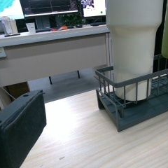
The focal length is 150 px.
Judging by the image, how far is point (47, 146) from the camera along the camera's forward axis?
0.285 meters

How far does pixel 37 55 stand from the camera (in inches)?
57.02

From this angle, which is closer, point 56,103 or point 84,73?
point 56,103

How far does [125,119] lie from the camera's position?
0.963ft

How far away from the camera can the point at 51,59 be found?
1502 millimetres

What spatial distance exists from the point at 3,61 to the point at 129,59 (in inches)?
54.35

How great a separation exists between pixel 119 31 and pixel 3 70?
1405 millimetres

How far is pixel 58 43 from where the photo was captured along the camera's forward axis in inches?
57.58

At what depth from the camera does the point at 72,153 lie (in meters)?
0.260

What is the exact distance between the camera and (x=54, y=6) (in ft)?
5.674

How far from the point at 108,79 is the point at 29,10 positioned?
5.546ft

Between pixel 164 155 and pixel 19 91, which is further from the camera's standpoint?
pixel 19 91

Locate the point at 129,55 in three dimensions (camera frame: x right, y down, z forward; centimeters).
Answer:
(7.9, -4.9, 25.7)

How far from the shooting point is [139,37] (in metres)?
0.239

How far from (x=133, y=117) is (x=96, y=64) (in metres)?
1.428

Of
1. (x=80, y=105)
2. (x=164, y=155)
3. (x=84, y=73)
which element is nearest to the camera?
(x=164, y=155)

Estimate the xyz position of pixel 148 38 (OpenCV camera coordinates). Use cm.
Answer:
(10.7, -7.6, 24.3)
